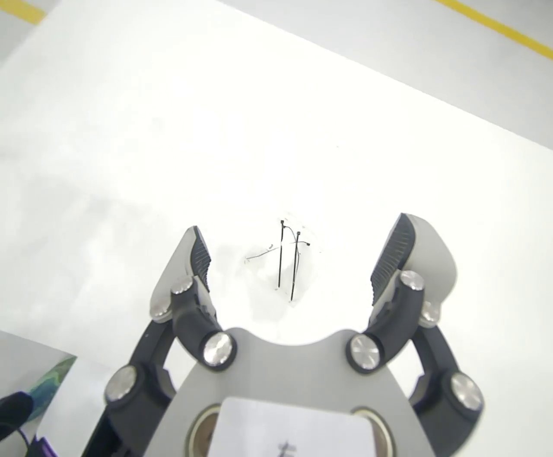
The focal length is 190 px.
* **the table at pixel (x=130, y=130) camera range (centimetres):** 30.2
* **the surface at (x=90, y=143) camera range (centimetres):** 29.1
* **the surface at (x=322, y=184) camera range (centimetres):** 32.2
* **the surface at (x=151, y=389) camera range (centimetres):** 6.1
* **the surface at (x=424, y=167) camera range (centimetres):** 35.3
